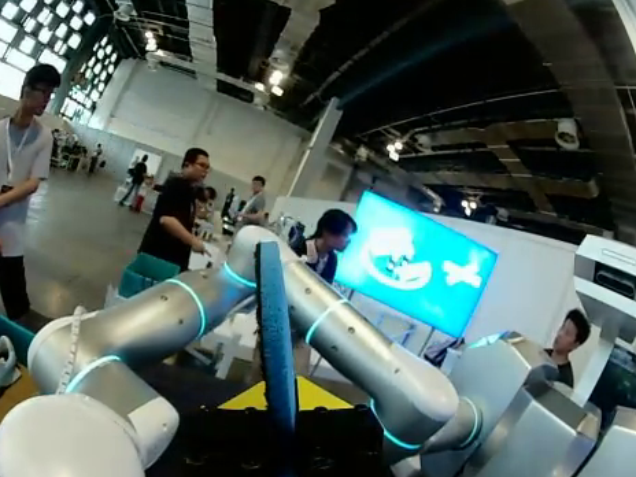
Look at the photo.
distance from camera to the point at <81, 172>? 646cm
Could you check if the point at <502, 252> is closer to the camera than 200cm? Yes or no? no
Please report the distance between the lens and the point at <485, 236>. 292cm
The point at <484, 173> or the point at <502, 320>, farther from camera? the point at <484, 173>
